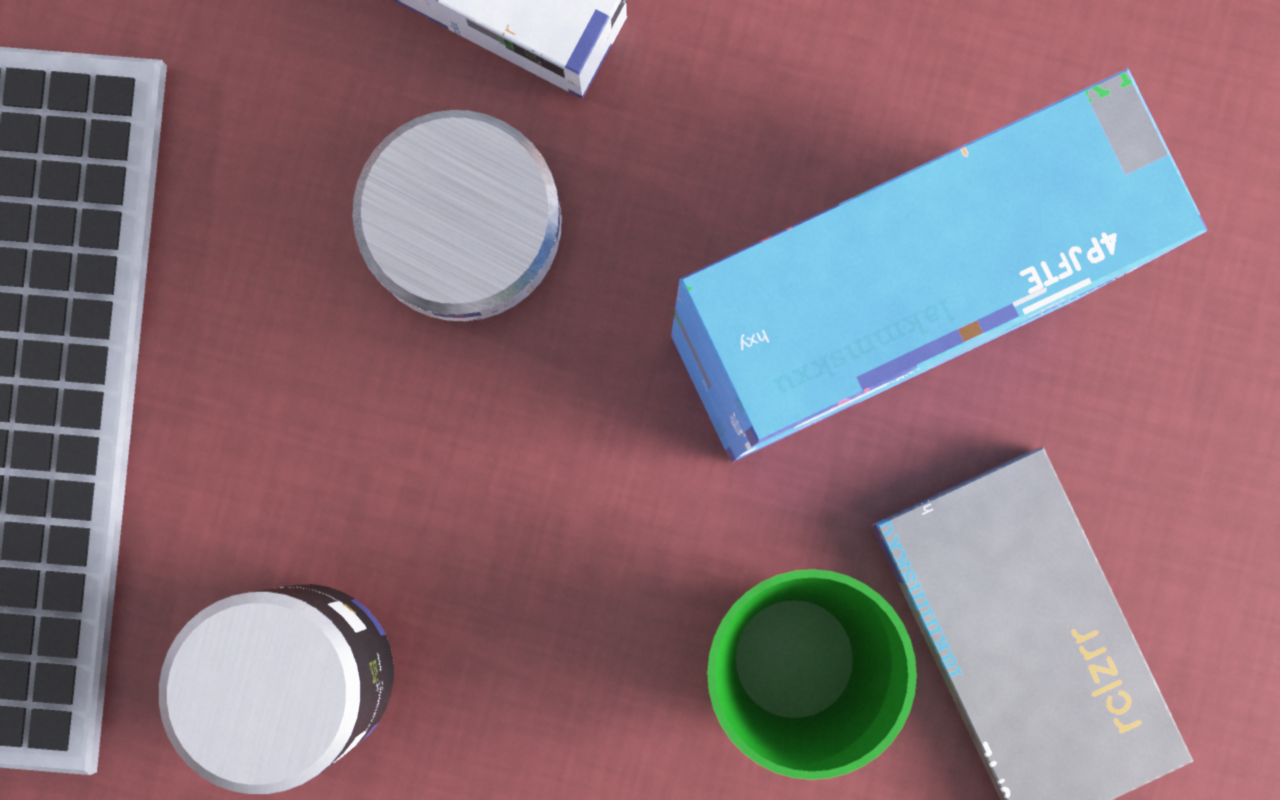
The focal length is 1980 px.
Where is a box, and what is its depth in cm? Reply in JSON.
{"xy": [1031, 637], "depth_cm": 81.5}
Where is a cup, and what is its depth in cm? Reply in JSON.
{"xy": [812, 674], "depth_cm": 83.0}
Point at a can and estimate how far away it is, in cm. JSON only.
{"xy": [457, 215], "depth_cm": 81.2}
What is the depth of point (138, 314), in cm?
83.7
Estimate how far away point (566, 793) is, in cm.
83.1
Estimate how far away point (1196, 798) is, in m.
0.831
